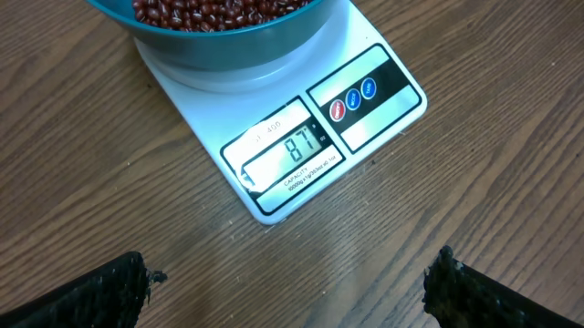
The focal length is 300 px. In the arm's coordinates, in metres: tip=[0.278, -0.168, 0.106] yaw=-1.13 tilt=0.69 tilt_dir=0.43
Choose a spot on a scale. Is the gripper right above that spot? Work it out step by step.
Scale: pixel (288, 117)
Where the gripper would land: (290, 251)
Error right in the picture ≈ -0.002 m
Error up in the picture ≈ 0.090 m
Picture right, in the arm's axes = (cos(yaw), sin(yaw)) = (cos(-1.13), sin(-1.13)) = (0.427, -0.904)
Picture up, in the arm's axes = (-sin(yaw), cos(yaw)) = (0.904, 0.427)
Move = error right × picture right + error up × picture up = -0.002 × (0.427, -0.904) + 0.090 × (0.904, 0.427) = (0.081, 0.040) m
Goal = tip + move = (0.278, -0.168) + (0.081, 0.040) = (0.359, -0.128) m
Distance to move = √(0.081² + 0.040²) = 0.090 m
Lined up (within 0.02 m)? 0.090 ≥ 0.02, so no
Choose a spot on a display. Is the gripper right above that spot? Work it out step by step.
Display: pixel (288, 153)
Where the gripper would land: (290, 251)
Error right in the picture ≈ -0.001 m
Error up in the picture ≈ 0.066 m
Picture right, in the arm's axes = (cos(yaw), sin(yaw)) = (cos(-1.13), sin(-1.13)) = (0.427, -0.904)
Picture up, in the arm's axes = (-sin(yaw), cos(yaw)) = (0.904, 0.427)
Move = error right × picture right + error up × picture up = -0.001 × (0.427, -0.904) + 0.066 × (0.904, 0.427) = (0.059, 0.029) m
Goal = tip + move = (0.278, -0.168) + (0.059, 0.029) = (0.337, -0.139) m
Distance to move = √(0.059² + 0.029²) = 0.066 m
Lined up (within 0.02 m)? 0.066 ≥ 0.02, so no
